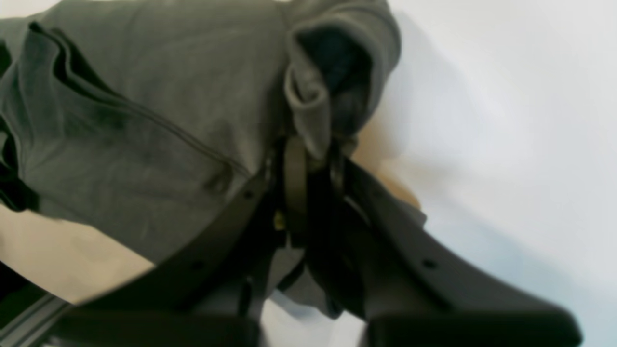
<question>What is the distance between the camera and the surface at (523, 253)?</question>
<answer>Approx. 5.5 inches.</answer>
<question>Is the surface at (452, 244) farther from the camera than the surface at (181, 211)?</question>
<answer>No.</answer>
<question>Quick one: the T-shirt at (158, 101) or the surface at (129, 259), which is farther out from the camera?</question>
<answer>The surface at (129, 259).</answer>
